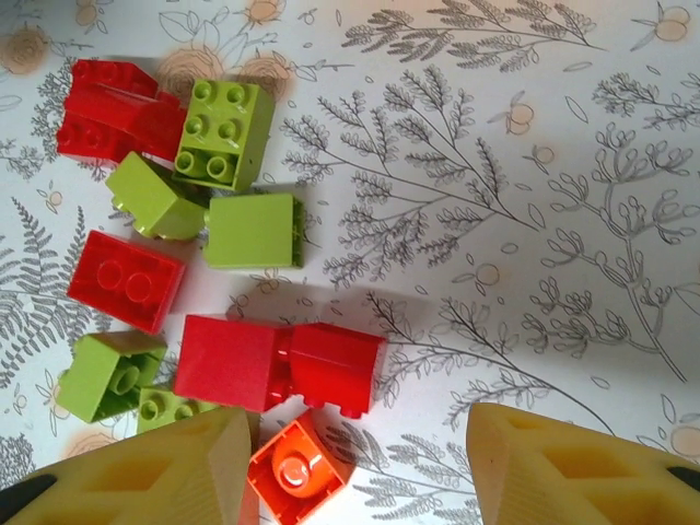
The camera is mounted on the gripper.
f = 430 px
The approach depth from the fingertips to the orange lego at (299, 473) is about 4.7 cm.
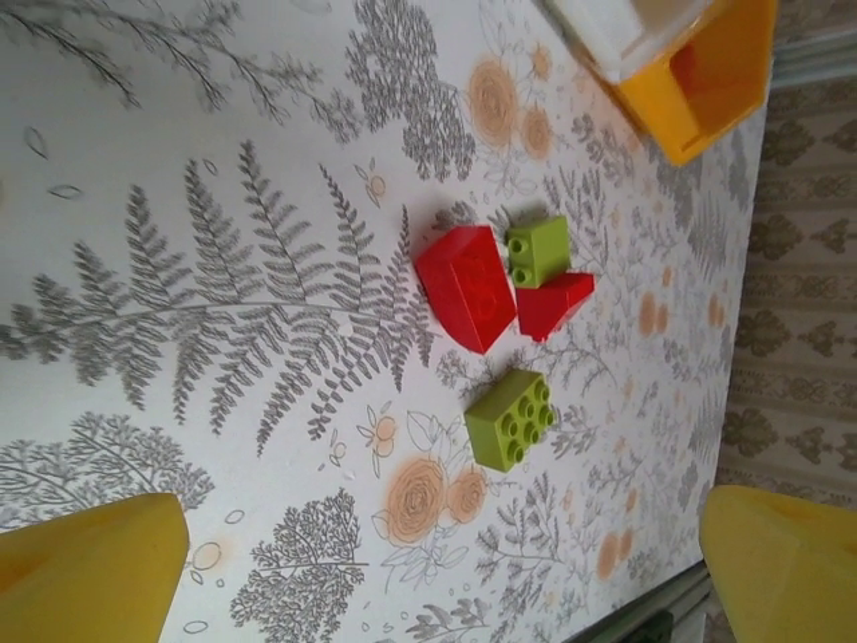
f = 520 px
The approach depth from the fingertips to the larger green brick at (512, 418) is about 13.9 cm.
